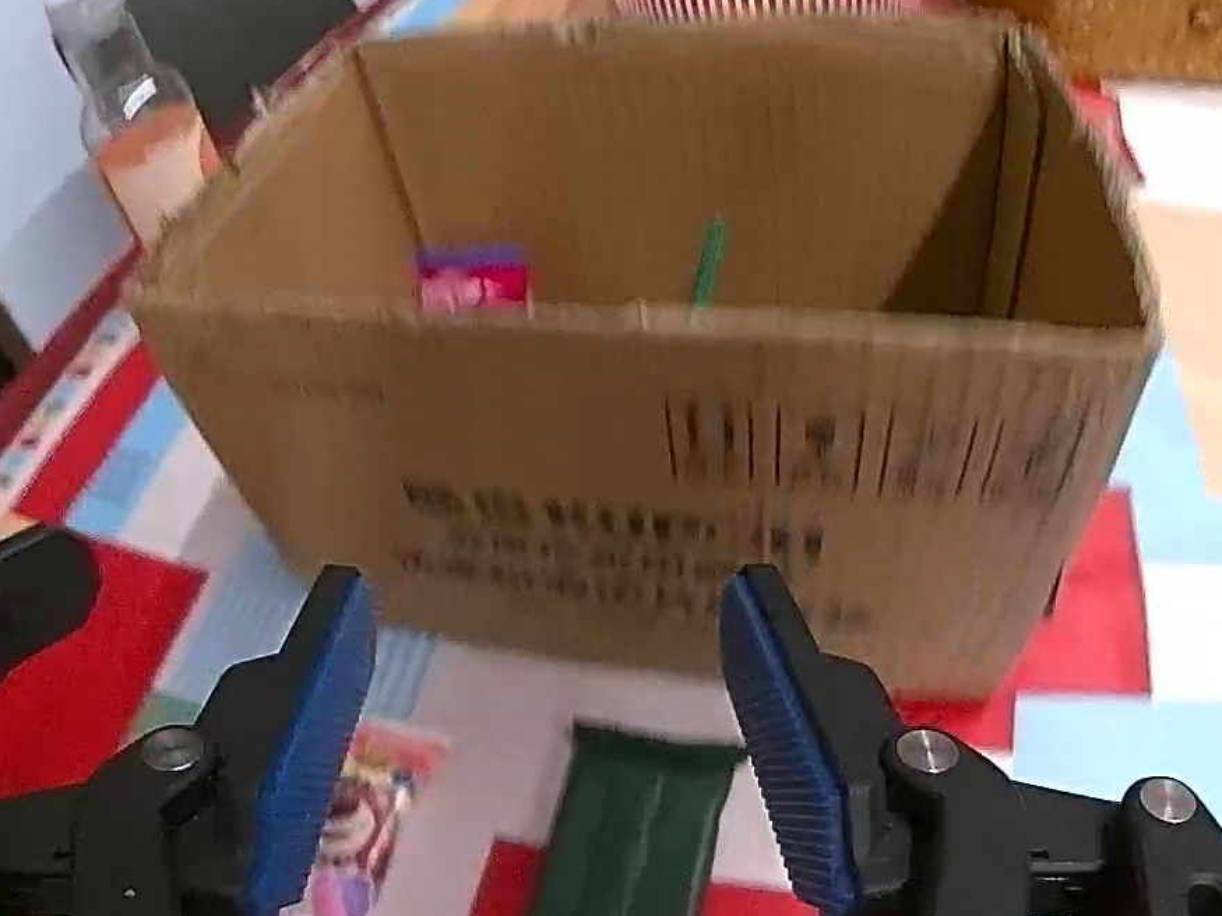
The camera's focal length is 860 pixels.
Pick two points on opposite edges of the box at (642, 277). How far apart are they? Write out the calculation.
Real span: about 19.7 cm
Edge pixels: (642, 25), (642, 665)
Span in pixels = 665 - 25 = 640 px
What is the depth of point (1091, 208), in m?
0.17
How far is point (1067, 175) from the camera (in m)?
0.18
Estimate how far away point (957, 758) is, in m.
0.07
